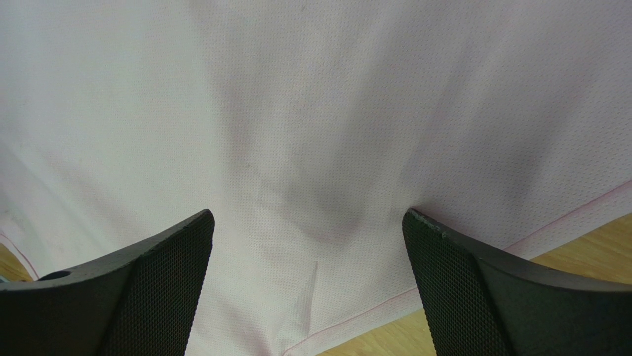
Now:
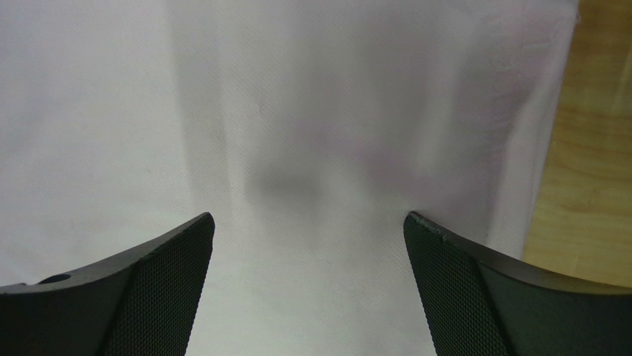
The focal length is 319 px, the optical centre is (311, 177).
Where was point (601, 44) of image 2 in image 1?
out of view
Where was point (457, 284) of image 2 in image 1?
on the gripper
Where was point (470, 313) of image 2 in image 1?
on the gripper
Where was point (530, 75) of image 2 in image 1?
out of view
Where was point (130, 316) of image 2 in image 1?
on the gripper
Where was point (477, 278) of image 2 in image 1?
on the gripper
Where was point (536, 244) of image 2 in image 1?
out of view
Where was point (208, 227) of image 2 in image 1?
on the gripper
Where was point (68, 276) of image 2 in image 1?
on the gripper
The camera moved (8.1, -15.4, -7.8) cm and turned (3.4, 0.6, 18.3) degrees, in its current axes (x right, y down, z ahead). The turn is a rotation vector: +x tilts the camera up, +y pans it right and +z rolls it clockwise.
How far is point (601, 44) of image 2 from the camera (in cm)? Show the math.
Same point in image 1: out of view, so can't triangulate
Estimated depth ≈ 11.1 cm
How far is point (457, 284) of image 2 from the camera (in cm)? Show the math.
Same point in image 1: it moves with the camera, so can't triangulate
Estimated depth ≈ 9.3 cm
